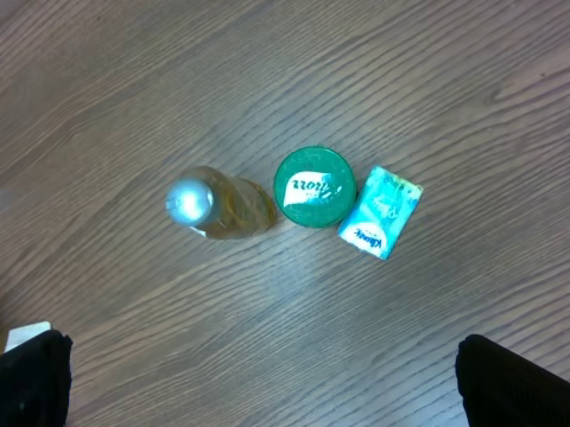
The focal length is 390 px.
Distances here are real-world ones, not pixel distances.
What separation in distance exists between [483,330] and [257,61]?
34.4 centimetres

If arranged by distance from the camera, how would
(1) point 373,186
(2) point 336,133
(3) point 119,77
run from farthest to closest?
1. (3) point 119,77
2. (2) point 336,133
3. (1) point 373,186

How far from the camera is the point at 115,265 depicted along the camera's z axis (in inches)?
16.55

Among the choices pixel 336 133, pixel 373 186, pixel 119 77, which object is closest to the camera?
pixel 373 186

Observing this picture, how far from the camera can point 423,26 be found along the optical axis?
372 millimetres

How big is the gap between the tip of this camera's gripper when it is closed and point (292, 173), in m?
0.217

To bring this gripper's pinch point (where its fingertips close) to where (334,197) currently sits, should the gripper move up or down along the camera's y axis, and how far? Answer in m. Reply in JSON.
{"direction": "up", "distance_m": 0.047}

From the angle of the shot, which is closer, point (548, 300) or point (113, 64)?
point (548, 300)

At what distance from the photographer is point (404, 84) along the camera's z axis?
0.374 metres

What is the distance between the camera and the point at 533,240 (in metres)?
0.356

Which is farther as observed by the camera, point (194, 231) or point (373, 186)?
point (194, 231)

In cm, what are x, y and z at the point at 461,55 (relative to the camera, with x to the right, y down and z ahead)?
(16.7, -15.0, 36.7)

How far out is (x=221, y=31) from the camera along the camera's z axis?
403 mm

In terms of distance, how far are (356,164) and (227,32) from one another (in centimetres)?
19.5

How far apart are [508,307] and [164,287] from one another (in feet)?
1.116

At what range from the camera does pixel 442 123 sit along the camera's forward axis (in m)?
0.369

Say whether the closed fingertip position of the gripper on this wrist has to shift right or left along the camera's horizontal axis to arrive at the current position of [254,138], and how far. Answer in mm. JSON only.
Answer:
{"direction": "left", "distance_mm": 28}

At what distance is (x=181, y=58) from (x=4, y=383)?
1.308 feet

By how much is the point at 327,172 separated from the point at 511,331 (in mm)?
233

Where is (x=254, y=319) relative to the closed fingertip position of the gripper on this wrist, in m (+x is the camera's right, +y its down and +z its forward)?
(-0.028, 0.075, 0.301)

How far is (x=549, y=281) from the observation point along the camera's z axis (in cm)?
35.4

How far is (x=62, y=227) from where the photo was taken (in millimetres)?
431

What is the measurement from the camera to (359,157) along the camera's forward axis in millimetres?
381

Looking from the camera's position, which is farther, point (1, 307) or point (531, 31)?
point (1, 307)

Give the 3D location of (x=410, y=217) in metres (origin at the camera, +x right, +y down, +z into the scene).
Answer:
(0.120, 0.004, 0.373)

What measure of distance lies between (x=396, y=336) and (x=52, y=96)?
1.500ft

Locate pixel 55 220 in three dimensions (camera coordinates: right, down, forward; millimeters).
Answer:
(-264, 7, 433)
